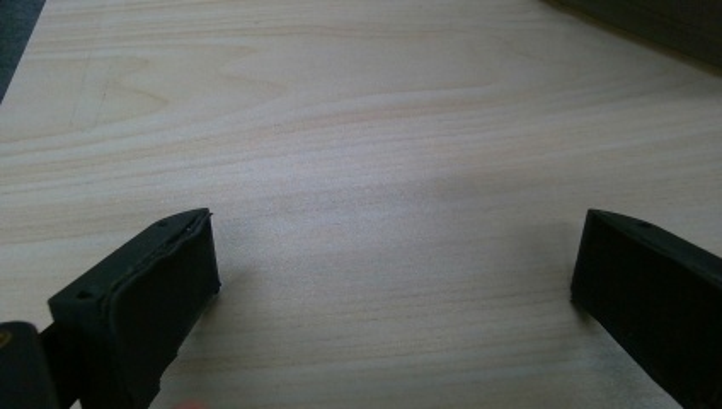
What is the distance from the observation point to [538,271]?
0.101m

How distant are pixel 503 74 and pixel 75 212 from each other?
0.487 feet

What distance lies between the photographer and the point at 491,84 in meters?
0.130

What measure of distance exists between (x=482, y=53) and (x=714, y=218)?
89 millimetres

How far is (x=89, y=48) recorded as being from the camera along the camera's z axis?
14.3cm

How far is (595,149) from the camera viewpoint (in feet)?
0.386

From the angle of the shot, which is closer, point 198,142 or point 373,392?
point 373,392

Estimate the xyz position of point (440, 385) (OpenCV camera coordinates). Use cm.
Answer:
(1.9, 4.4, 9.0)

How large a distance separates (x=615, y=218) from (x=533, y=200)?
34 mm

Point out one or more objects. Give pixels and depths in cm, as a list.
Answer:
- box [664,26]: 13.1 cm

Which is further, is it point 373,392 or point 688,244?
point 373,392

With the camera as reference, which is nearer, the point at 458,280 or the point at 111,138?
the point at 458,280

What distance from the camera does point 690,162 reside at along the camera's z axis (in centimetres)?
11.5

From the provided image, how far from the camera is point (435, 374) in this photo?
91 millimetres

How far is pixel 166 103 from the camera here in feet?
0.427

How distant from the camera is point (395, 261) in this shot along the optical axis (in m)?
0.103

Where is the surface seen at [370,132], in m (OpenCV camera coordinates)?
(0.003, -0.024, 0.123)

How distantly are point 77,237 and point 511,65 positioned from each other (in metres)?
0.154
